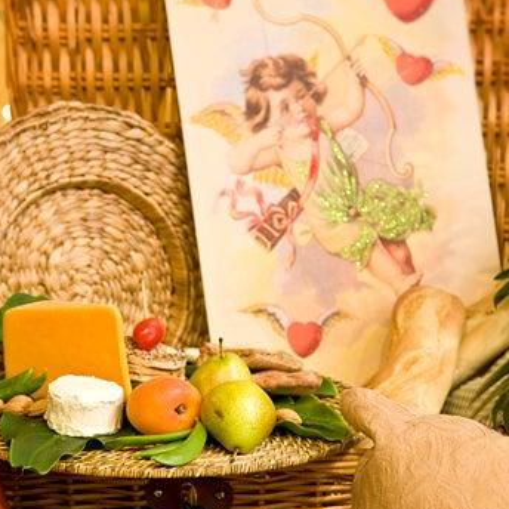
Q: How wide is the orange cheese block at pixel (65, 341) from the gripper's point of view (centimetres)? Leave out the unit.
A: 10.2
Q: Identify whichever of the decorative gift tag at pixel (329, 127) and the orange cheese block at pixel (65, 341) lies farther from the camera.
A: decorative gift tag
